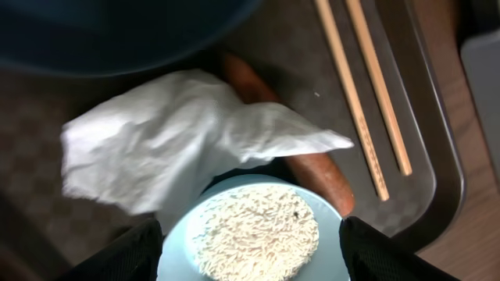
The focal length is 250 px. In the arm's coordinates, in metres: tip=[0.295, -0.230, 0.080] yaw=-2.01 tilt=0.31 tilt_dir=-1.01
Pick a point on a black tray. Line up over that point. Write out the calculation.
Black tray: pixel (278, 40)
Spot straight below the gripper: (234, 182)
Offset right in the picture ≈ 0.032 m
Offset up in the picture ≈ 0.084 m
Picture right, in the arm's axes = (cos(yaw), sin(yaw)) = (cos(-2.01), sin(-2.01)) = (-0.425, -0.905)
Picture up, in the arm's axes = (-sin(yaw), cos(yaw)) = (0.905, -0.425)
Move = offset right * picture right + offset up * picture up = 0.032 * (-0.425, -0.905) + 0.084 * (0.905, -0.425) = (0.062, -0.065) m
New position = tip + move = (0.295, -0.230) + (0.062, -0.065) = (0.357, -0.295) m
Length of the move = sqrt(0.062^2 + (-0.065)^2) = 0.090 m
Lined up to begin with (within 0.02 m)? 0.090 >= 0.02, so no
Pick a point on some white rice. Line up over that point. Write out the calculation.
White rice: pixel (255, 244)
Spot straight below the gripper: (234, 182)
Offset right in the picture ≈ 0.017 m
Offset up in the picture ≈ -0.054 m
Picture right, in the arm's axes = (cos(yaw), sin(yaw)) = (cos(-2.01), sin(-2.01)) = (-0.425, -0.905)
Picture up, in the arm's axes = (-sin(yaw), cos(yaw)) = (0.905, -0.425)
Move = offset right * picture right + offset up * picture up = 0.017 * (-0.425, -0.905) + (-0.054) * (0.905, -0.425) = (-0.056, 0.008) m
New position = tip + move = (0.295, -0.230) + (-0.056, 0.008) = (0.239, -0.222) m
Length of the move = sqrt((-0.056)^2 + 0.008^2) = 0.057 m
Lined up to begin with (within 0.02 m)? 0.057 >= 0.02, so no
